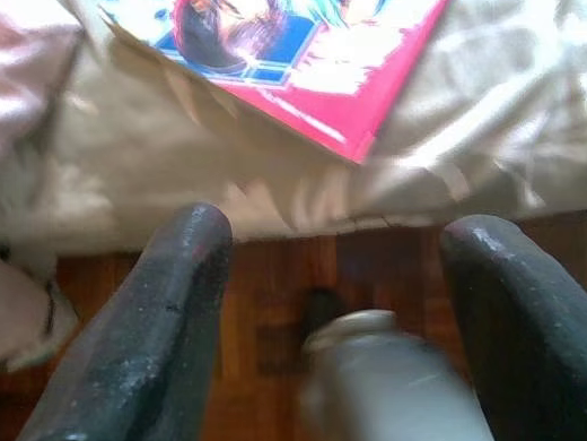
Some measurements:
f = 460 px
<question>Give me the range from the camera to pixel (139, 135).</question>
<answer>26.1 centimeters</answer>
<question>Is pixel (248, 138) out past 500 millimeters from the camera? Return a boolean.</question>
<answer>false</answer>
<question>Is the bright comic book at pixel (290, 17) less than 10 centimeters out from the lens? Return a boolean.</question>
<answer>false</answer>
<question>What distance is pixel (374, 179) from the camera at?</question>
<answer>26.7 centimeters</answer>
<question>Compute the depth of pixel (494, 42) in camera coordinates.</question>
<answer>25.0 centimeters</answer>
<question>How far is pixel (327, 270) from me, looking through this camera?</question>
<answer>70.6 centimeters</answer>
